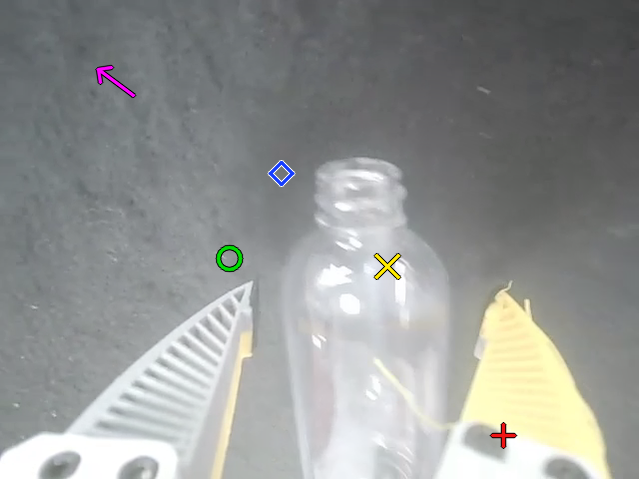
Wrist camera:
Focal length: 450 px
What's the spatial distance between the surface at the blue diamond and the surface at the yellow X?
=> Roughly 1.5 inches.
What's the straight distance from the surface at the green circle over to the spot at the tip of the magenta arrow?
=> I'd say 2.3 inches.
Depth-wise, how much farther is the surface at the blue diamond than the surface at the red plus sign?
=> 1.7 inches, approximately.
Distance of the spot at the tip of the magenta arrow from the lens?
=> 4.4 inches or so.
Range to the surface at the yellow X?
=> 4.6 inches or so.
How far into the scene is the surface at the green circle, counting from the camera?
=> About 5.2 inches from the camera.
